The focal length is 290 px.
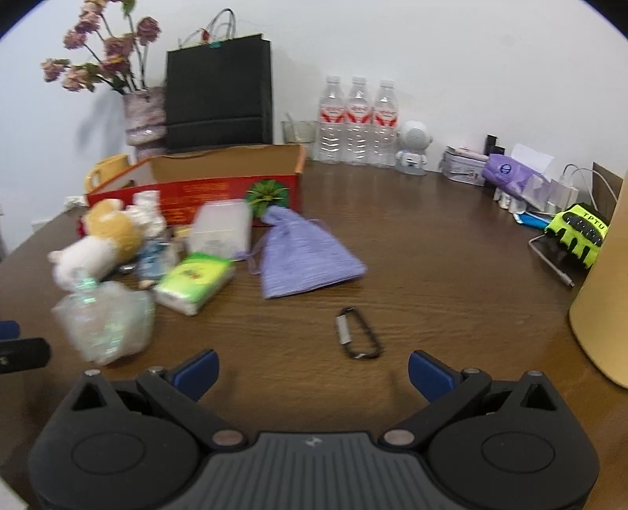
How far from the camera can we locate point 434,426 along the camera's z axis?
2.33 inches

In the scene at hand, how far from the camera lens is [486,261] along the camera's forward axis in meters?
0.32

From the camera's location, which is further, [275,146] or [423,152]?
[423,152]

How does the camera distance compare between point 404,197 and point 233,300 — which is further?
point 404,197

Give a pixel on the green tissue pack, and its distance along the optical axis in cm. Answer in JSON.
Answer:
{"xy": [194, 281], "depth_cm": 24.1}

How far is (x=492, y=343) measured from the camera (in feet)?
0.70

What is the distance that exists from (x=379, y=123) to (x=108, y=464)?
719 millimetres

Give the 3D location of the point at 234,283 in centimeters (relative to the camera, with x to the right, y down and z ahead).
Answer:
(-7.7, 0.0, 27.2)

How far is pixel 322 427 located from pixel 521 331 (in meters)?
0.20

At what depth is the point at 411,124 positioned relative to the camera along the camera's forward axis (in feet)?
1.93

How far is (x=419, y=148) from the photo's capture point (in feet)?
2.01

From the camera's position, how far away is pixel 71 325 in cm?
16.1

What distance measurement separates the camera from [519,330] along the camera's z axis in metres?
0.22

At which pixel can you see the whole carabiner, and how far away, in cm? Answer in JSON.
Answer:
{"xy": [358, 333], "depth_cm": 22.3}

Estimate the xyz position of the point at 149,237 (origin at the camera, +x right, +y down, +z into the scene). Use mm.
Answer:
(-208, -57, 322)

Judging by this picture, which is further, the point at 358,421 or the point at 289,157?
the point at 289,157

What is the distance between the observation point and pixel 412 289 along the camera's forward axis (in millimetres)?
270

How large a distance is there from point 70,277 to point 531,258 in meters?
0.58

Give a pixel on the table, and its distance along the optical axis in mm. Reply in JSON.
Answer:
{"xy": [431, 274], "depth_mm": 293}

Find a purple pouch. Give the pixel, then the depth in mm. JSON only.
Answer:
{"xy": [304, 255], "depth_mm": 273}

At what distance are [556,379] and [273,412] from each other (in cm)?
23.0
